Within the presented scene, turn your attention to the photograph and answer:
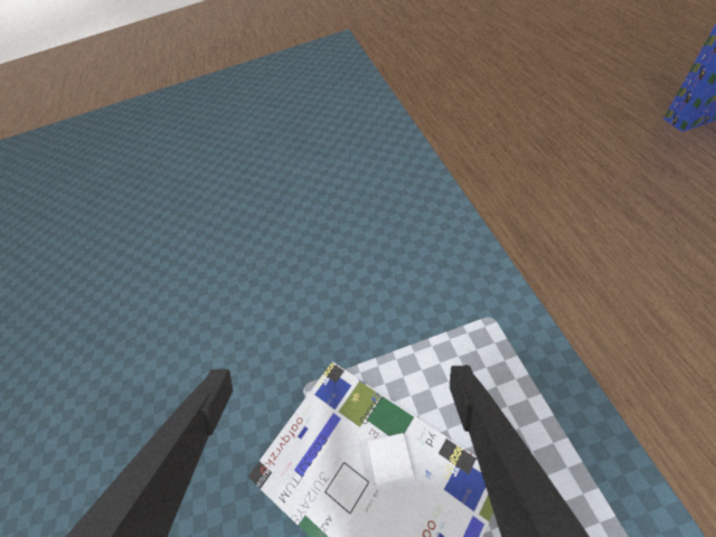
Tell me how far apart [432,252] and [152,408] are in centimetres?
35.9

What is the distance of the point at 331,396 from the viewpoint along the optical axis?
0.367 m

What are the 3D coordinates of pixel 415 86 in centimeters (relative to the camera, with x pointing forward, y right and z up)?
(220.8, 33.8, 106.6)

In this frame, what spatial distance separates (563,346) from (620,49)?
8.138 ft

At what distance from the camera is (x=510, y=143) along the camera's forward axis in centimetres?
179.8

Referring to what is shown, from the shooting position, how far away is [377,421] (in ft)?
1.139

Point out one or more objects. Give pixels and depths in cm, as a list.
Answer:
- book [340, 474]: 32.7 cm
- block [391, 460]: 31.1 cm

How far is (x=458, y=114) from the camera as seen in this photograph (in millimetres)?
1992

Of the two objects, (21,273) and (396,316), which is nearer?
(396,316)

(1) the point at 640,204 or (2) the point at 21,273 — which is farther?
(1) the point at 640,204

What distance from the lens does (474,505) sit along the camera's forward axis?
0.299m

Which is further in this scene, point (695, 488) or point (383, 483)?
point (695, 488)

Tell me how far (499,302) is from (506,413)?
0.117 metres

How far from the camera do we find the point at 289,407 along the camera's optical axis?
0.380 meters

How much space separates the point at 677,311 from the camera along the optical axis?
122.0 centimetres

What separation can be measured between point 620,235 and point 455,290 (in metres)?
1.329

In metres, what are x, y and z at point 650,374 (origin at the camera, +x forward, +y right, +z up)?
(1.128, 0.876, -0.316)

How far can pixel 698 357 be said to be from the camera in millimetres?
1132
